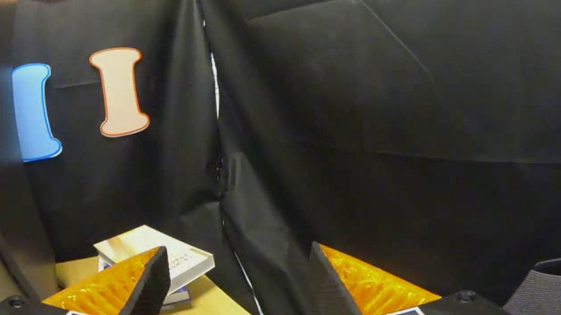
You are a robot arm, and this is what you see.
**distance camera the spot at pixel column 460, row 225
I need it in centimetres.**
approx. 48.0 centimetres

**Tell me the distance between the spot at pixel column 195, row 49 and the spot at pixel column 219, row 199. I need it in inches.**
approx. 23.6 inches

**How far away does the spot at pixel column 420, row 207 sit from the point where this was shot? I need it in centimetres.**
approx. 53.4 centimetres

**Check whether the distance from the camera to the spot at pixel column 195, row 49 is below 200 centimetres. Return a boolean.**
true

